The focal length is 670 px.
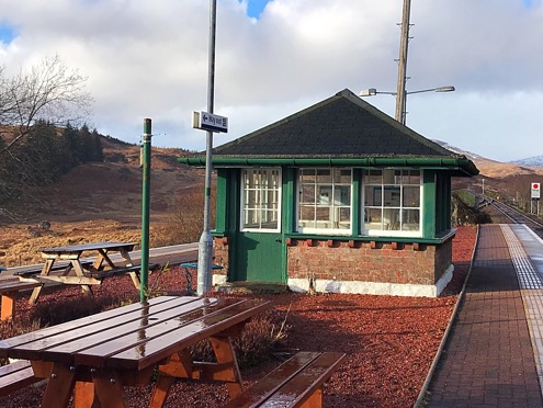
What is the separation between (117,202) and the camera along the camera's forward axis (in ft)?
202

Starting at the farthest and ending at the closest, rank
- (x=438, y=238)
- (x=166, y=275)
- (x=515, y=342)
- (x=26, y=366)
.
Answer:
(x=166, y=275) > (x=438, y=238) > (x=515, y=342) > (x=26, y=366)

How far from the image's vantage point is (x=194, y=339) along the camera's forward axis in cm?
398

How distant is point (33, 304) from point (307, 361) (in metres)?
6.29

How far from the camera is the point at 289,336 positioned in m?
8.12

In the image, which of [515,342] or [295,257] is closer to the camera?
[515,342]

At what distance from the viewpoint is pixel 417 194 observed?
1163cm

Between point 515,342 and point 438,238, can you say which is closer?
point 515,342

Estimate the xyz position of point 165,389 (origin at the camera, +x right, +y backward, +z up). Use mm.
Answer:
(-751, -4789, -1314)

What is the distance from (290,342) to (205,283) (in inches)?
65.6

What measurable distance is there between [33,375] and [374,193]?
8689 millimetres

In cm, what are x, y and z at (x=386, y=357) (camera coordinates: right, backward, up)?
(127, -740, -169)

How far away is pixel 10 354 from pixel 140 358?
0.66 m

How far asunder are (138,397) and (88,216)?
4685 cm

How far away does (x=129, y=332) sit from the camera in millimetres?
4028

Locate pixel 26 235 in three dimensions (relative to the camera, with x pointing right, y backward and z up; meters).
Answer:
(-13.24, -36.76, -1.69)

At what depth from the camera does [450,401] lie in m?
5.71

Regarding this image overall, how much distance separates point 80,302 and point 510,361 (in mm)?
5663

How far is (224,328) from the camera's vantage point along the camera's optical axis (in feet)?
15.0

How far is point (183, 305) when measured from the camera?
5200mm

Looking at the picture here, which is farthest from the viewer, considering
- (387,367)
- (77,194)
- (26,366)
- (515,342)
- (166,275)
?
(77,194)

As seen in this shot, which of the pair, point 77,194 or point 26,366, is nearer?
point 26,366

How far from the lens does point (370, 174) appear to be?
11866 mm
